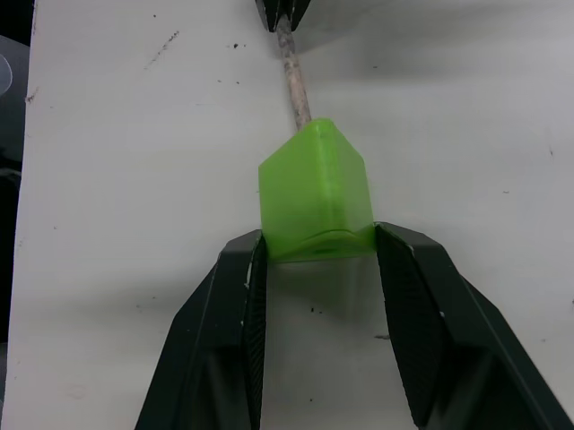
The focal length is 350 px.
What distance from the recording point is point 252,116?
11.3 cm

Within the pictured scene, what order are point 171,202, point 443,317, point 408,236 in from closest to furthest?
point 443,317 < point 408,236 < point 171,202

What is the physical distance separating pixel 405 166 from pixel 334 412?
0.233ft

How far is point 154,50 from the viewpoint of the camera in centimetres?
12.0

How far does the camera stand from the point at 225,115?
11.3cm

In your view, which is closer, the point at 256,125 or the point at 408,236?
the point at 408,236

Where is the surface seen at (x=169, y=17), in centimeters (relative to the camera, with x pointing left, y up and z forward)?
(4.2, 6.9, 12.4)

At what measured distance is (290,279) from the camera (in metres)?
0.10

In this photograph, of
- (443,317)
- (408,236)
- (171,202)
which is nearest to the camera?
(443,317)

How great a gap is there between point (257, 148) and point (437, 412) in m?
0.08

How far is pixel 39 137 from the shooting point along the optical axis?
0.362 ft

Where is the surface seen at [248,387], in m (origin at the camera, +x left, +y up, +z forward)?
(0.007, -0.032, 0.064)

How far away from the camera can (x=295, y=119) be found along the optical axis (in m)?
0.11

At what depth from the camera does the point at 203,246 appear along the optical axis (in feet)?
0.33

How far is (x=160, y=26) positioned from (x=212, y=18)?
0.061 feet

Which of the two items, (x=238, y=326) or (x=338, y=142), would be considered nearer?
(x=238, y=326)

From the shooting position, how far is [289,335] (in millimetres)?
93

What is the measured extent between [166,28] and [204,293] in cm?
10.0

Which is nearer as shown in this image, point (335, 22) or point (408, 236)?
point (408, 236)

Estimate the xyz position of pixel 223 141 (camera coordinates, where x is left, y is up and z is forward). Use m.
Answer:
(0.020, 0.022, 0.110)

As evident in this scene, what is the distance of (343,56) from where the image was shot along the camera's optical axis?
0.12 metres

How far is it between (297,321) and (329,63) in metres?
0.08

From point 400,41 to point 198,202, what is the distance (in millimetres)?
87
